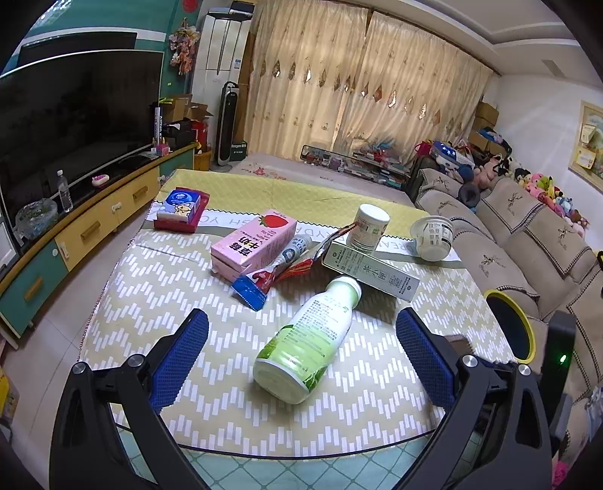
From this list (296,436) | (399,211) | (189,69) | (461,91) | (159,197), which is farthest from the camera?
(461,91)

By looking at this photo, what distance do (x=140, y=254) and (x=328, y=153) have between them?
243.3cm

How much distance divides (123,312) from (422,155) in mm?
2742

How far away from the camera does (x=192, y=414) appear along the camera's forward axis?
138 millimetres

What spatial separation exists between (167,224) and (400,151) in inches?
111.79

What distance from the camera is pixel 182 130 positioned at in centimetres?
160.9

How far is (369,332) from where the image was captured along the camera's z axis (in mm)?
243

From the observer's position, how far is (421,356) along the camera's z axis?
7.9cm

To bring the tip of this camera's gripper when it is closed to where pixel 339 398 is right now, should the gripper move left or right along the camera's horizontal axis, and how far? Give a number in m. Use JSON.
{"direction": "right", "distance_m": 0.037}

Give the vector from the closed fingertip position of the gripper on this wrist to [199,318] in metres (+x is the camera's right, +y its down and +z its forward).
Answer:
(-0.046, -0.002, -0.033)

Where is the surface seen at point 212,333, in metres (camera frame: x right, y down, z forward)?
(-0.084, 0.082, 0.204)

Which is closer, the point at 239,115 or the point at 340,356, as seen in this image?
the point at 340,356

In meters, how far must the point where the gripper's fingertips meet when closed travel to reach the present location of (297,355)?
0.047

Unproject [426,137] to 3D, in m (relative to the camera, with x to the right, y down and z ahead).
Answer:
(1.544, -1.352, 2.282)

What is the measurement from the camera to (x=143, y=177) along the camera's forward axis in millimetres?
1256

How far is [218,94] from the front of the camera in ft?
6.149

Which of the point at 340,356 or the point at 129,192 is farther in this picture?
the point at 129,192

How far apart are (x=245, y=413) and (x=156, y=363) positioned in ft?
0.426

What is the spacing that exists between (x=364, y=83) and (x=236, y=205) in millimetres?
2633

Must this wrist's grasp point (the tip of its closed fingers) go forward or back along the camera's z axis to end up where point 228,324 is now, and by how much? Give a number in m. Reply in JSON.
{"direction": "forward", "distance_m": 0.084}

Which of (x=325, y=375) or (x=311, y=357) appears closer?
(x=311, y=357)

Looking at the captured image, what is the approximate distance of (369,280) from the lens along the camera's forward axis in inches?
9.77

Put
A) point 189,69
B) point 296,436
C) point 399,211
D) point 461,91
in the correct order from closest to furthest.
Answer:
point 296,436
point 399,211
point 189,69
point 461,91

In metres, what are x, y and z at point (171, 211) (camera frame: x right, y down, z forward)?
(-0.182, -0.053, 0.292)

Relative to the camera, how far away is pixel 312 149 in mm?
2388

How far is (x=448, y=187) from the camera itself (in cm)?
178.3

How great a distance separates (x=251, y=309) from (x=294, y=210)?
227mm
